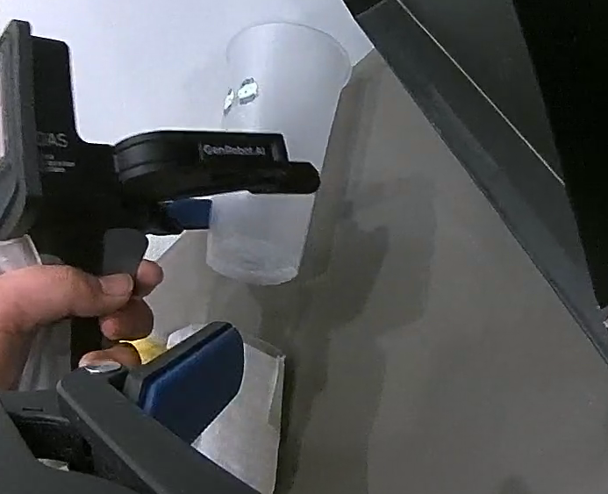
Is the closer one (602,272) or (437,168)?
(602,272)

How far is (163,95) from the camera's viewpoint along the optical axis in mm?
470

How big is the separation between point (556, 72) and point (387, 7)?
33.7cm

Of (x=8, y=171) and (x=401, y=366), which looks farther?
(x=401, y=366)

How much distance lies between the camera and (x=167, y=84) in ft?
1.52

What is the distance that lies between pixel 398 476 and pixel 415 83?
8.86 inches

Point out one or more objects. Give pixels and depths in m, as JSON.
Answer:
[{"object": "cup", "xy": [282, 87], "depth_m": 0.355}]

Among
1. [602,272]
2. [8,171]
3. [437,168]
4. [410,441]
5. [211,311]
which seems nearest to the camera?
[602,272]

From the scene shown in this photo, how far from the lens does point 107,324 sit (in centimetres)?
28.0

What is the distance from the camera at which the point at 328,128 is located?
0.37m

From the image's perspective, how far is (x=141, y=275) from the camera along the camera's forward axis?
0.30 metres

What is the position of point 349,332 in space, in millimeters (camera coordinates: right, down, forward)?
(23, 44, 336)

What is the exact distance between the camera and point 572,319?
25.3cm

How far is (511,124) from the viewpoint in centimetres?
30.9

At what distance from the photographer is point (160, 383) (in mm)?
108

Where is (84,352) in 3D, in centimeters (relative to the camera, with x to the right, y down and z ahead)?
(-9.7, 4.6, 27.4)

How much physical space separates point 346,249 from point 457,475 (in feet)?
0.49

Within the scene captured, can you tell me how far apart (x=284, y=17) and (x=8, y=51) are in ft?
0.82
